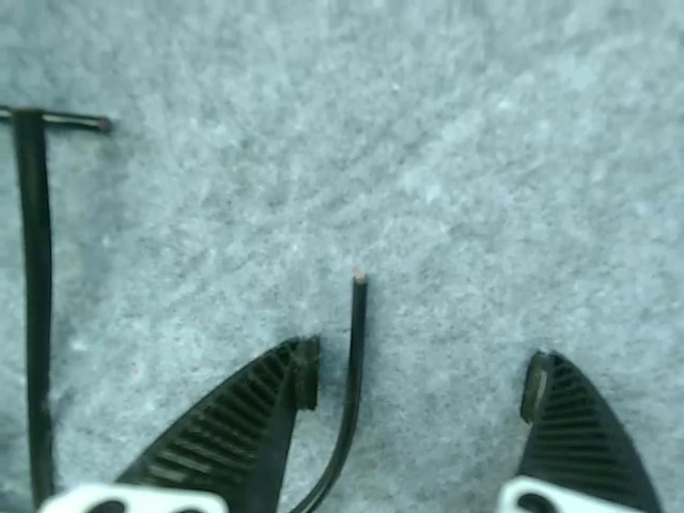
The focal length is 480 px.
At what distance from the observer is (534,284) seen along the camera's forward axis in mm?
106

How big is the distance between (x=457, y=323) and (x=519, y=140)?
42 mm

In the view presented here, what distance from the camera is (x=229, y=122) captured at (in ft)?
0.329

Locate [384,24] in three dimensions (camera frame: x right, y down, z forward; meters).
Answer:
(0.006, -0.044, 0.092)

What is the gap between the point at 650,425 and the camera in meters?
0.115

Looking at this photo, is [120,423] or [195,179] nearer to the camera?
[195,179]

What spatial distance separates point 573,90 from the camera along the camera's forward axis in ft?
0.304

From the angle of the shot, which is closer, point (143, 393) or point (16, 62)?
point (16, 62)

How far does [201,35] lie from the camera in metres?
0.095

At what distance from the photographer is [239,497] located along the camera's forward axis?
77 mm

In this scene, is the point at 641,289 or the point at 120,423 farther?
the point at 120,423

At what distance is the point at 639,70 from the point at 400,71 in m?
0.045

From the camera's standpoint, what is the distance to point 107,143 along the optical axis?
104 millimetres

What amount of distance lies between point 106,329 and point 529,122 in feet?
0.351

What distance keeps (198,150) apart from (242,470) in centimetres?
6.4

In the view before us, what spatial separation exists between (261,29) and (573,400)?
94 millimetres

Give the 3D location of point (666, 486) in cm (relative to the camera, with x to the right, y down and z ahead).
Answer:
(7.9, 5.8, 12.0)

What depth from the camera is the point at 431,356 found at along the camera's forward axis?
113 mm

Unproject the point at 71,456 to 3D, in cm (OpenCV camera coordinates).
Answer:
(-7.6, 5.4, 13.1)

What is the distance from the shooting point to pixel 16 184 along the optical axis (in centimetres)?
10.9

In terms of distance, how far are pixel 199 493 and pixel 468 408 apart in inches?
2.63
